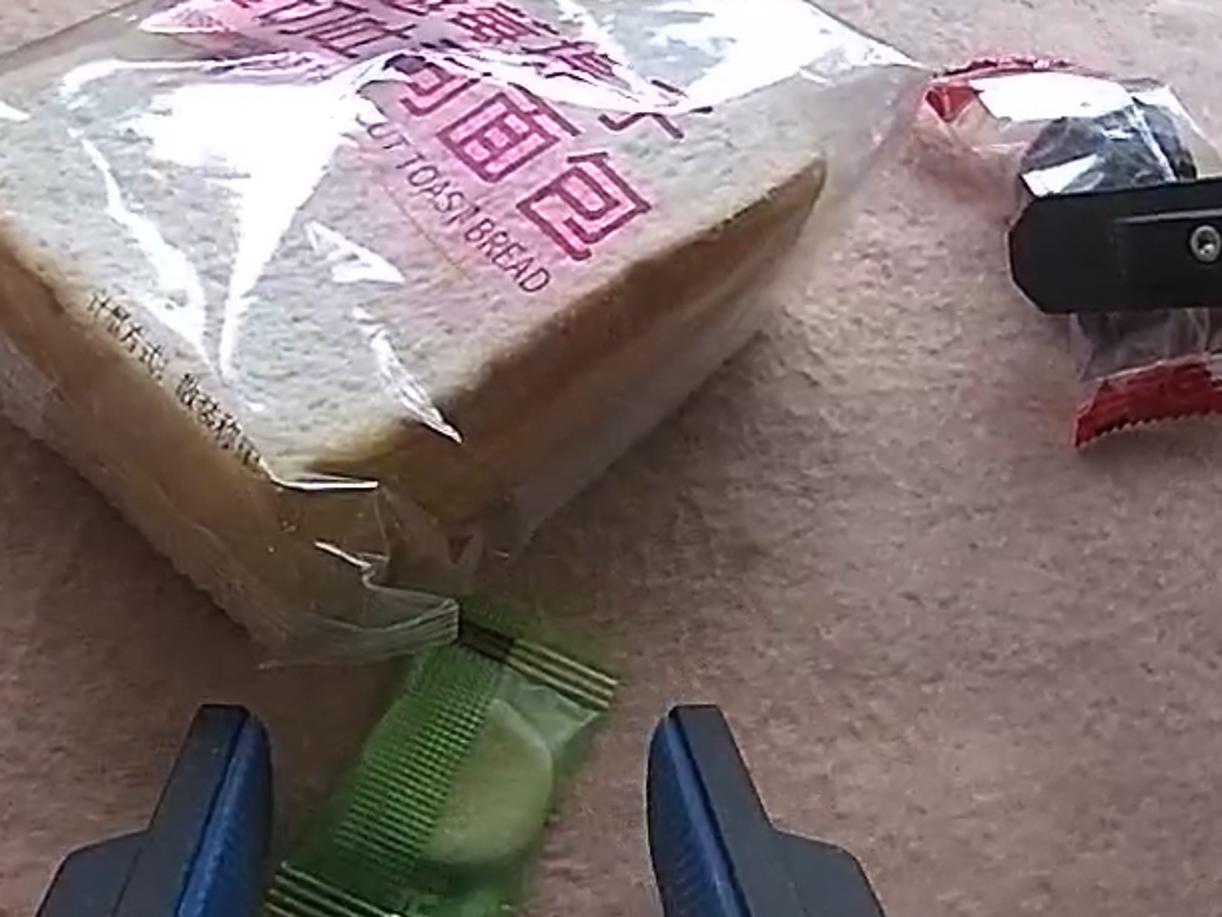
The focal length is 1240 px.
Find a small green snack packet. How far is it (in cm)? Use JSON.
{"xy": [400, 895], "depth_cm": 12.0}
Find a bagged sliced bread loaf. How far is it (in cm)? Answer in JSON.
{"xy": [344, 243], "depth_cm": 12.7}
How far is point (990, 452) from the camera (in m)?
0.174
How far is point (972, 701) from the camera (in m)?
0.147
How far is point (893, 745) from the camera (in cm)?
14.1
